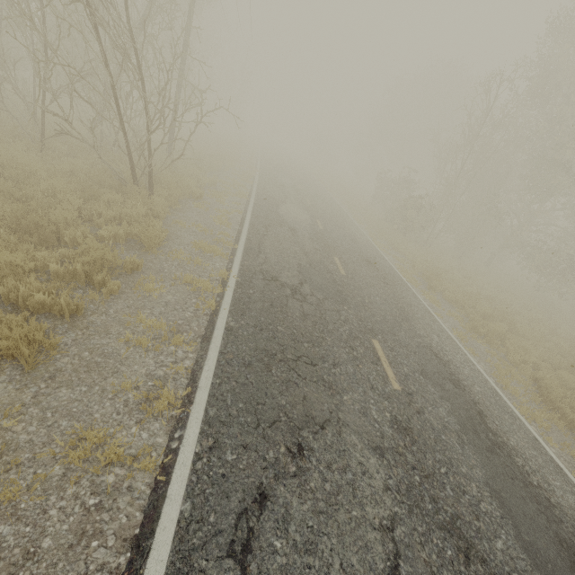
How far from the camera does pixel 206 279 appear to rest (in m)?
6.96

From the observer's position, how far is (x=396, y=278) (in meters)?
12.2

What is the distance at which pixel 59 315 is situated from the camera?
4.52 metres

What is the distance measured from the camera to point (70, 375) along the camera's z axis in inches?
150

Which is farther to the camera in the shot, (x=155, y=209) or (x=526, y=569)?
(x=155, y=209)

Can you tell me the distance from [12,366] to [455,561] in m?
5.87

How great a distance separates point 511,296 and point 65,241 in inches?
837

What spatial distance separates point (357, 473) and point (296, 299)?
4161 millimetres

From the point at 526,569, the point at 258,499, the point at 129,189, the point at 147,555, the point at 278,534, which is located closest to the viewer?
the point at 147,555

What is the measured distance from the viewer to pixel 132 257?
608 centimetres

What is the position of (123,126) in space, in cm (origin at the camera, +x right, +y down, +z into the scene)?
(-452, -444, 792)

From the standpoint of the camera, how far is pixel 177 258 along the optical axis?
7.36m

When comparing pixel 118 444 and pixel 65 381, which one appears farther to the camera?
pixel 65 381

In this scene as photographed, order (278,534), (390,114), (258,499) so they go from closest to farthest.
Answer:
(278,534), (258,499), (390,114)

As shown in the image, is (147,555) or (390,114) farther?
(390,114)

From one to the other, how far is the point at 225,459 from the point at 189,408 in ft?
2.78

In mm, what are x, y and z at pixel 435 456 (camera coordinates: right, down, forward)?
(2353, 2697, 4578)

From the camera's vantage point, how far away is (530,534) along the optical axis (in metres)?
4.05

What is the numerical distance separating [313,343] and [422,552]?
342cm

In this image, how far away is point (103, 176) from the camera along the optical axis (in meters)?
9.30

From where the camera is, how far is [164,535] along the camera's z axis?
8.87 feet

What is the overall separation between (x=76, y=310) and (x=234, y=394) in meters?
2.93

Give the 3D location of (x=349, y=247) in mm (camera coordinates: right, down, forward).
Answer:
(2851, -1852, 13320)
